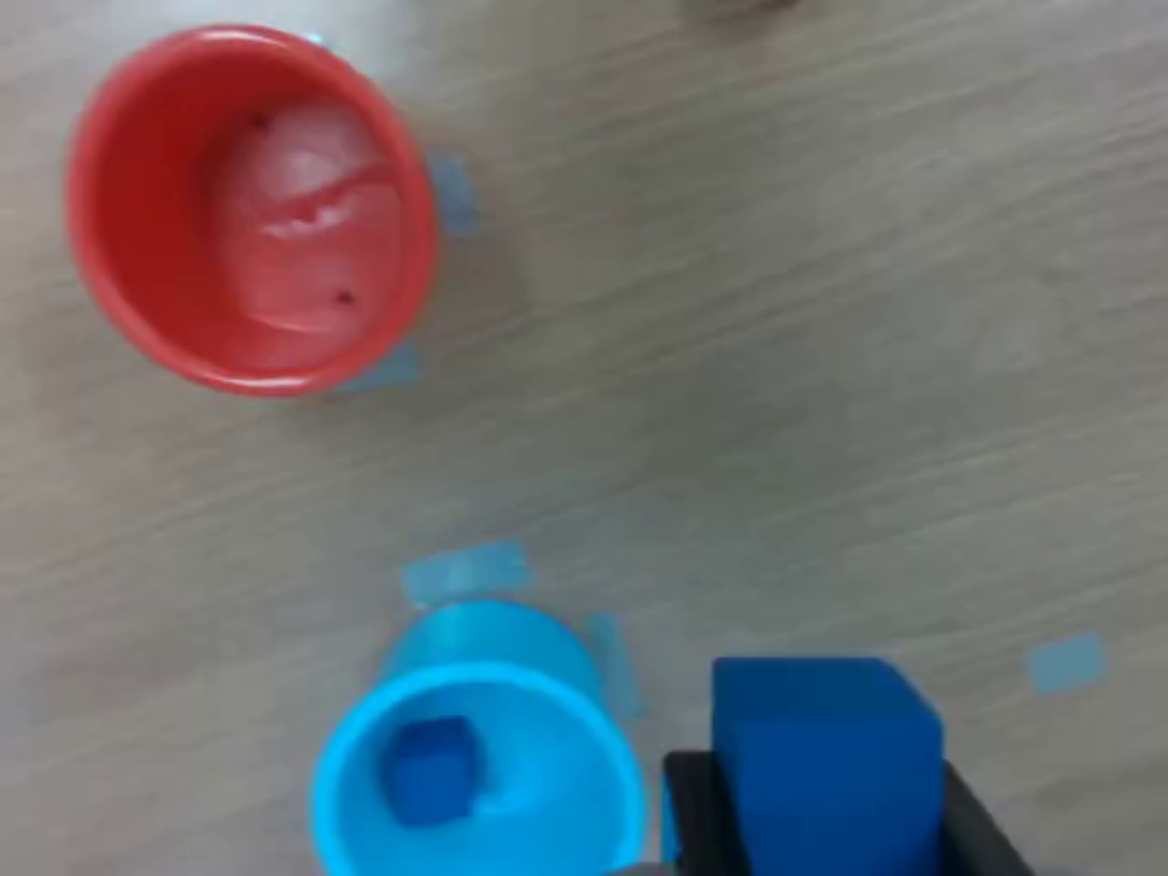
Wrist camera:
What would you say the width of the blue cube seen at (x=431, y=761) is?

31 mm.

